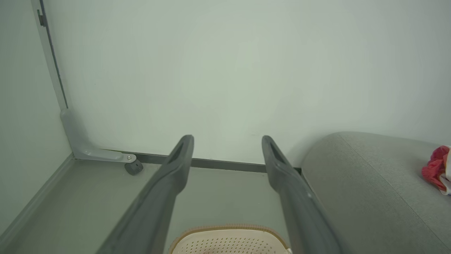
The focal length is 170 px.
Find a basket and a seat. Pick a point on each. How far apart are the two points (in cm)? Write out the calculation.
Basket: pixel (229, 240), depth: about 46.3 cm
Seat: pixel (366, 190), depth: about 46.9 cm
Difference in the image plane: about 41.0 cm
Depth difference = 46.9 - 46.3 = 0.6 cm
Total distance = sqrt(difference in the image plane^2 + depth difference^2) = sqrt(41.0^2 + 0.6^2) = 41.0 cm
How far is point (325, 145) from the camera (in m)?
0.645
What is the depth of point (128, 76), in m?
0.522
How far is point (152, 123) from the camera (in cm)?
62.6
